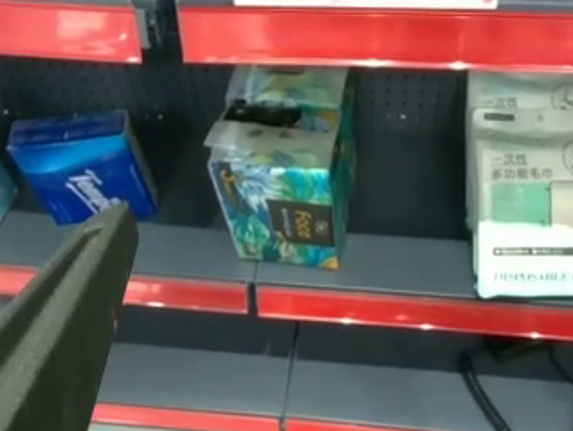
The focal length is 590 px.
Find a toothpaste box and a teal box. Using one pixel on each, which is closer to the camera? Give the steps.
Toothpaste box: at (78, 155), depth ≈ 72.7 cm
Teal box: at (281, 170), depth ≈ 62.1 cm
Compare the depths: 62.1 < 72.7
Answer: teal box
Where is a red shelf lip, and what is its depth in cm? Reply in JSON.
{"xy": [6, 27], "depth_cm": 45.0}
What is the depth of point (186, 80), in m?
0.866
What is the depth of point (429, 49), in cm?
42.7
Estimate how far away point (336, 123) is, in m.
0.652
